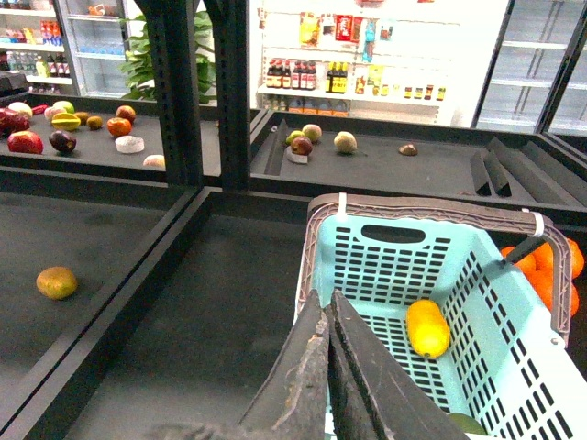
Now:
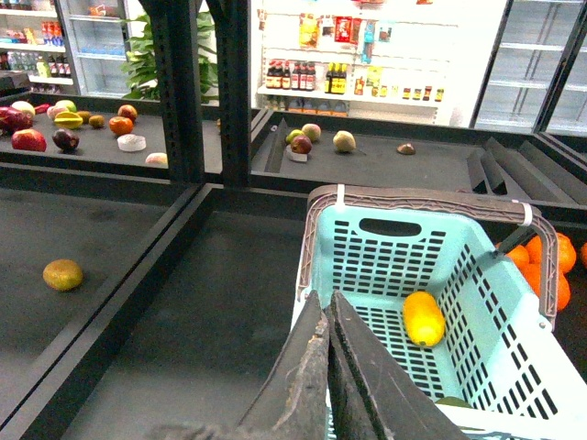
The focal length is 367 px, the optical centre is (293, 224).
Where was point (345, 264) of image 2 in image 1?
[346, 271]
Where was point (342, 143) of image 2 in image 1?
[343, 144]
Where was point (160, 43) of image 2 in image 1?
[156, 42]
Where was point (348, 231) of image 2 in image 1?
[349, 238]
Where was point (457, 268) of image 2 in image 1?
[462, 276]
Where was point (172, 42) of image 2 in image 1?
[169, 43]
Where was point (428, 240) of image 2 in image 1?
[432, 247]
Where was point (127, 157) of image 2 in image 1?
[124, 159]
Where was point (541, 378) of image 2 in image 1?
[554, 398]
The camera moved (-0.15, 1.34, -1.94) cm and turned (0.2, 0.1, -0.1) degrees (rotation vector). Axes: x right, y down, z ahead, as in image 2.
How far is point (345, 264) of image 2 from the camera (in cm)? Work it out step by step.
In image 1: (346, 271)
Lens distortion: small
Without the rotation = (346, 271) rotated by (-0.2, -0.1, 0.1) degrees = (345, 272)
Shift in y = 272 − 264 = 8 px, too small to triangulate
Depth ≈ 67.0 cm
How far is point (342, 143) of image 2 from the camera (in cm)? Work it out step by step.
In image 1: (343, 144)
Lens distortion: small
Without the rotation = (343, 144) rotated by (-0.2, -0.1, 0.1) degrees = (342, 145)
Shift in y = 145 − 143 = 2 px, too small to triangulate
Depth ≈ 142.8 cm
